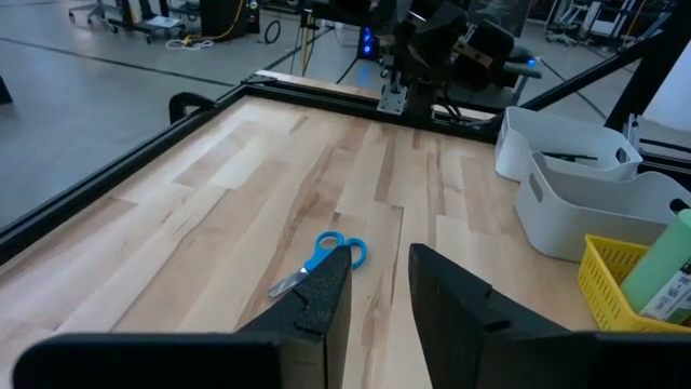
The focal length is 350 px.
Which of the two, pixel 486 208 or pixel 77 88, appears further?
pixel 77 88

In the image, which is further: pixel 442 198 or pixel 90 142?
pixel 90 142

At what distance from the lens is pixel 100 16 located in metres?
4.39

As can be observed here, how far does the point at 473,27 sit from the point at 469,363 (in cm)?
35.6

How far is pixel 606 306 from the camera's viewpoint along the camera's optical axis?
0.33 metres

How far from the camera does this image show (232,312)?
315mm

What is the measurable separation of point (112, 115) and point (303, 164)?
262.0cm

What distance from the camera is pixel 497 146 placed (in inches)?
25.11

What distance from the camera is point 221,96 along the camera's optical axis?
2.243 ft

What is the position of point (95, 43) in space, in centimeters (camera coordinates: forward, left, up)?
(377.7, 276.2, 168.4)

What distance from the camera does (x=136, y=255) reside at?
35.4 cm

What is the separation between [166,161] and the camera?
1.656ft

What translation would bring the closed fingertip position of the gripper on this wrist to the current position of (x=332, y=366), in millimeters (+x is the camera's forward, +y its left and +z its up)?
(-43, 13, -13)

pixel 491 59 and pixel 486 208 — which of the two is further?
pixel 486 208

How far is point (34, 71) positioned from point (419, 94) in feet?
12.29

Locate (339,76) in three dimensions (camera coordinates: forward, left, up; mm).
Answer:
(3393, 87, 1183)

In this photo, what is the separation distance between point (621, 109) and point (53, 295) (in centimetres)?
85.7

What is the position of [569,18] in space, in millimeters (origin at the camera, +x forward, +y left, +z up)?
(4914, -3138, 2543)

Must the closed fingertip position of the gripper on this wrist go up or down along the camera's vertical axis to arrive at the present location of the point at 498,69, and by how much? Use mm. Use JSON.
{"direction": "up", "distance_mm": 149}

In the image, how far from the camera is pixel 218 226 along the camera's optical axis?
16.02 inches

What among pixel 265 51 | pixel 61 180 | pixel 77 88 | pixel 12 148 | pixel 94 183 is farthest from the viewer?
pixel 265 51

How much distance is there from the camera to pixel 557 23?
16.261 ft

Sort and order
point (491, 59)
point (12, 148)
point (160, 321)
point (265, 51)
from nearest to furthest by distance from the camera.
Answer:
point (160, 321) < point (491, 59) < point (12, 148) < point (265, 51)

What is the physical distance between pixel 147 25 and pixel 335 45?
2207 mm

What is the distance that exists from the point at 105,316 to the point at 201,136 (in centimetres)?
35.0

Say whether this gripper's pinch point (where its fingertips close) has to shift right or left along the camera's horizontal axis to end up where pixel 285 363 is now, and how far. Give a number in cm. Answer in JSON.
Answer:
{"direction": "left", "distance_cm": 1.7}

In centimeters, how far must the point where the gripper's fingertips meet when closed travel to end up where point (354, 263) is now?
27.6
